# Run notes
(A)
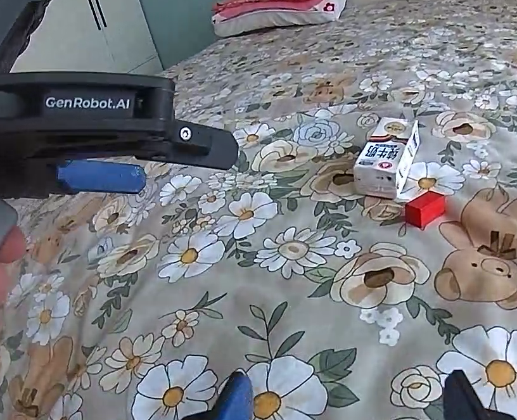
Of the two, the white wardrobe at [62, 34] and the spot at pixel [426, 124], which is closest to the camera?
the spot at pixel [426, 124]

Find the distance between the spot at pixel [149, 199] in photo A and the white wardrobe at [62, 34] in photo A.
83 inches

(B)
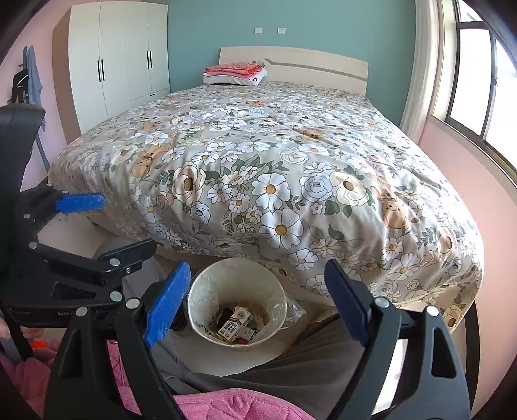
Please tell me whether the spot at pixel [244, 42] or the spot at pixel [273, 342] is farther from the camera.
the spot at pixel [244, 42]

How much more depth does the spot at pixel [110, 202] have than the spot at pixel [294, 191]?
5 inches

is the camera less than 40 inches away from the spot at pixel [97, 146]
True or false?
true

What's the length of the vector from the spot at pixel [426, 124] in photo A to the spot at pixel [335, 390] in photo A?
16 inches

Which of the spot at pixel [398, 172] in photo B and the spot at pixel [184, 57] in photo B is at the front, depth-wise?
the spot at pixel [398, 172] in photo B

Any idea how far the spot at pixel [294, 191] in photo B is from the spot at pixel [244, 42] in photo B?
97 inches

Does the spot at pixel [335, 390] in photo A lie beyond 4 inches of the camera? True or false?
true

